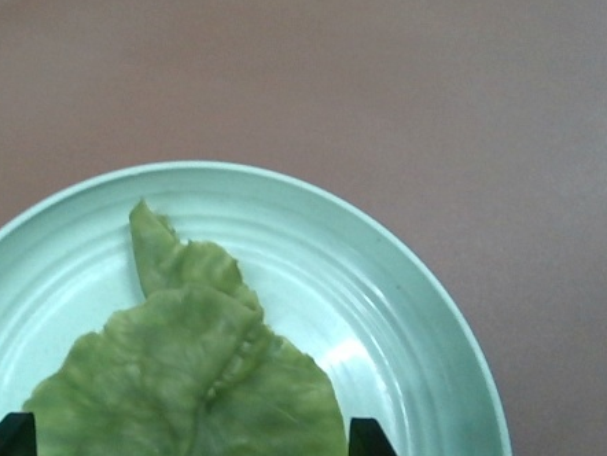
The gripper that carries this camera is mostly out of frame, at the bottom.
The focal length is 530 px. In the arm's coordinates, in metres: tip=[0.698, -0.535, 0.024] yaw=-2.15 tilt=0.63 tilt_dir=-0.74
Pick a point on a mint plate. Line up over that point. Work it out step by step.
Mint plate: pixel (401, 279)
Going straight down, the gripper lands at: (191, 450)
Gap right in the image ≈ 0.079 m
Gap up in the image ≈ 0.061 m
Image right, in the arm's axes = (cos(yaw), sin(yaw)) = (cos(-2.15), sin(-2.15)) = (-0.547, -0.837)
Image up, in the arm's axes = (-sin(yaw), cos(yaw)) = (0.837, -0.547)
Move = gap right × image right + gap up × image up = 0.079 × (-0.547, -0.837) + 0.061 × (0.837, -0.547) = (0.008, -0.099) m
Target = tip + move = (0.698, -0.535) + (0.008, -0.099) = (0.706, -0.634) m
Distance to move = √(0.008² + (-0.099)²) = 0.099 m
Lined up already (within 0.02 m)? 0.099 ≥ 0.02, so no
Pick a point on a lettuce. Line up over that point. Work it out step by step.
Lettuce: pixel (197, 429)
Going straight down, the gripper lands at: (191, 450)
Gap right in the image ≈ 0.002 m
Gap up in the image ≈ 0.006 m
Image right, in the arm's axes = (cos(yaw), sin(yaw)) = (cos(-2.15), sin(-2.15)) = (-0.547, -0.837)
Image up, in the arm's axes = (-sin(yaw), cos(yaw)) = (0.837, -0.547)
Move = gap right × image right + gap up × image up = 0.002 × (-0.547, -0.837) + 0.006 × (0.837, -0.547) = (0.004, -0.005) m
Target = tip + move = (0.698, -0.535) + (0.004, -0.005) = (0.702, -0.540) m
Distance to move = √(0.004² + (-0.005)²) = 0.006 m
Lined up already (within 0.02 m)? 0.006 < 0.02, so yes
